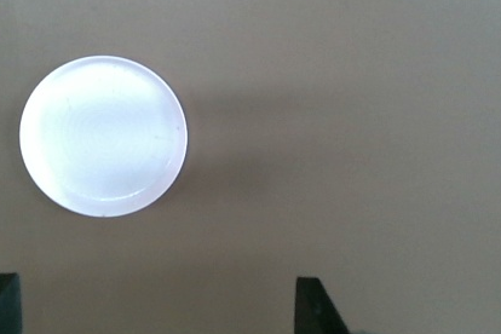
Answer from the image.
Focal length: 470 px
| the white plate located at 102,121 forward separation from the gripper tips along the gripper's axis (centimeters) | 37.7 |
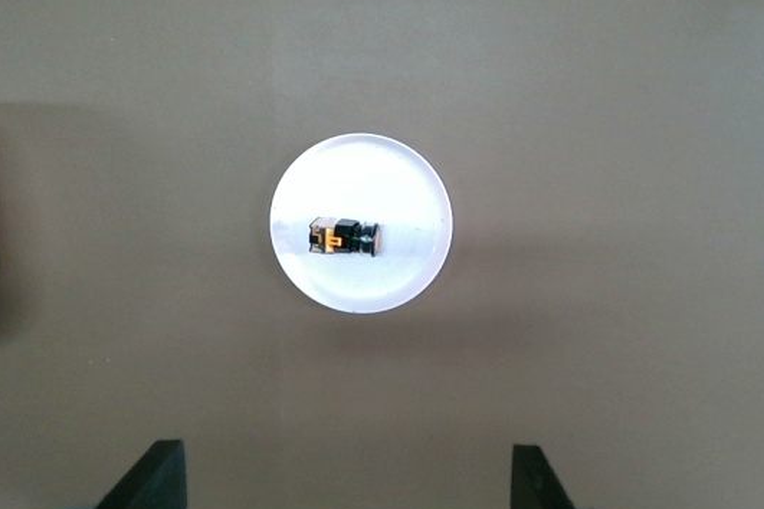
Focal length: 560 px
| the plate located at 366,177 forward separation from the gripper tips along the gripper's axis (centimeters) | 42.2 |
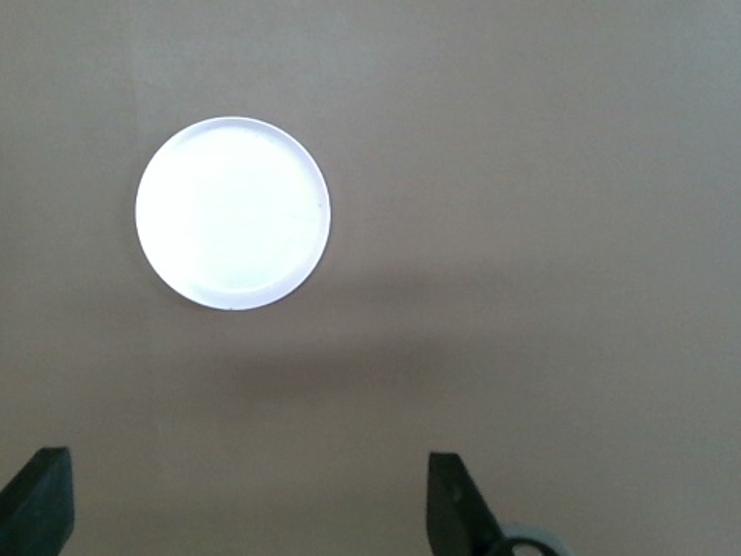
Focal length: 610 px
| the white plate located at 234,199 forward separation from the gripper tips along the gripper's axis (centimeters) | 43.8 |
